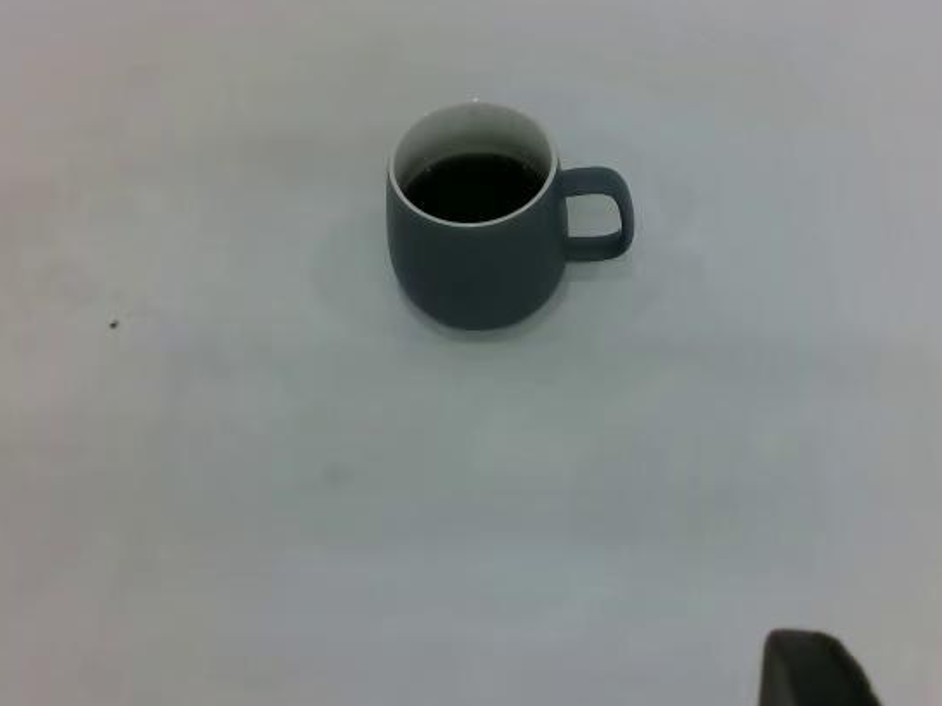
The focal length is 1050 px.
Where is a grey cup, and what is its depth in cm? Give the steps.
Position in the image: (468, 277)
Edges: (431, 113), (552, 293)
Span in the image = sqrt((552 - 431)^2 + (293 - 113)^2) = 217 px
True span: about 11.5 cm
Distance = focal length * true span / span in the image = 1050 * 11.5 / 217 = 55.6 cm
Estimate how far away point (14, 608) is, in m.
0.510
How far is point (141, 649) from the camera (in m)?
0.499
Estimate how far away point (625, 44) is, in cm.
69.0
